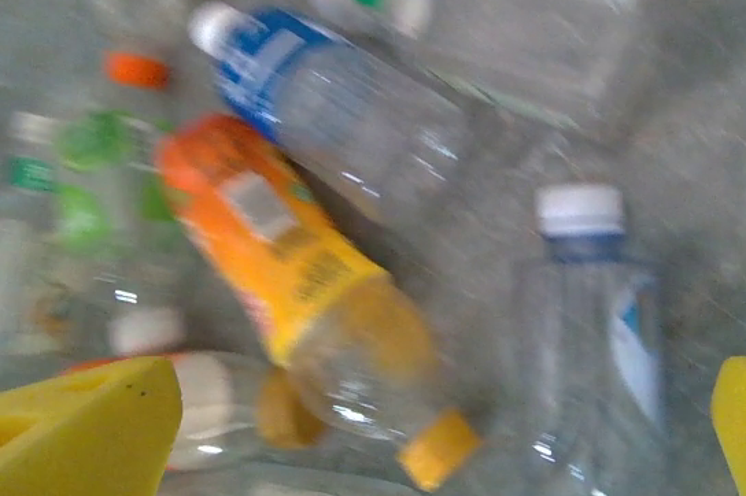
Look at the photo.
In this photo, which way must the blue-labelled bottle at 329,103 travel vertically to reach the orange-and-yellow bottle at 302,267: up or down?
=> Down
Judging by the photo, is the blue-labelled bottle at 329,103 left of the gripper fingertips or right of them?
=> Left
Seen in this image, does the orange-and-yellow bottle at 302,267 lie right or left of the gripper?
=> Left
